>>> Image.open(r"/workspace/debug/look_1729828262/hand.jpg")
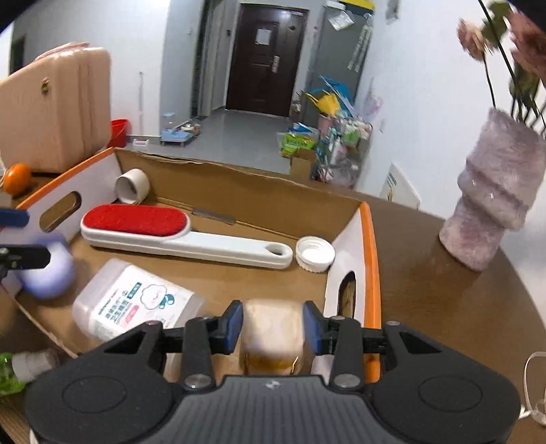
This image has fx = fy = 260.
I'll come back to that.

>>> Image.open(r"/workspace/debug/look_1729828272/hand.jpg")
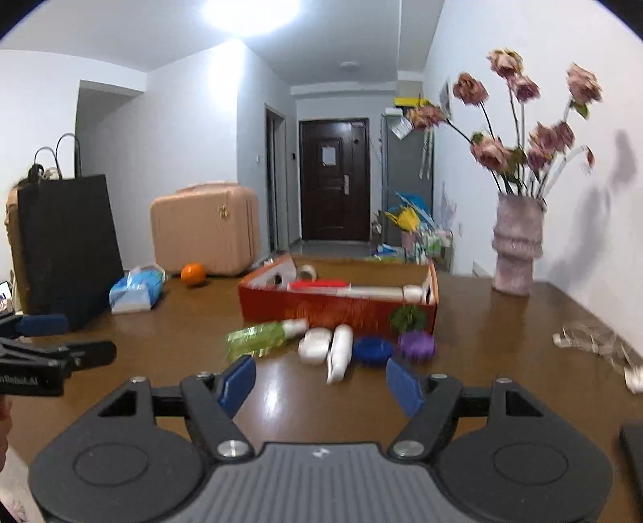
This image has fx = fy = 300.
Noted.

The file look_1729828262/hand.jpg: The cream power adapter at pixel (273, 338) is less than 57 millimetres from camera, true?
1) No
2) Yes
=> 1
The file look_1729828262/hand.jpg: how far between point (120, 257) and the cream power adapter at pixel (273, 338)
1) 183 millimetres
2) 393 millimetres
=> 1
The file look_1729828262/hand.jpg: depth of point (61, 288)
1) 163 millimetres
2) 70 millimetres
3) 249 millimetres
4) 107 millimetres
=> 1
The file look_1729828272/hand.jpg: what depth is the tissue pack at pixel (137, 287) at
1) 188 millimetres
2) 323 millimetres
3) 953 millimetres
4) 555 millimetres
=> 4
